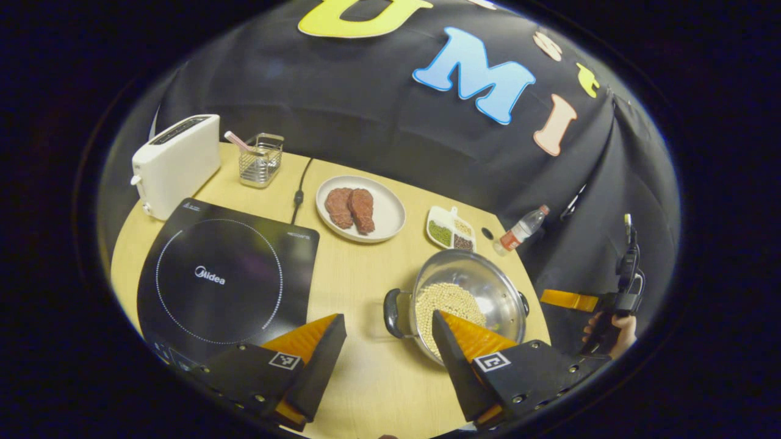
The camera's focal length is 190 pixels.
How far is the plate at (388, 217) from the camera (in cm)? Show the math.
Real size ≈ 21.9 cm
Edges: (318, 190), (402, 227)
Size in the image = √((402 − 318)² + (227 − 190)²) = 92 px
Depth = focal length × real size / size in the image = 190 × 21.9 / 92 = 45.2 cm
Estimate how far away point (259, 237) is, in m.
0.250
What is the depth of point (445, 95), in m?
0.432
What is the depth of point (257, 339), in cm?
14.8
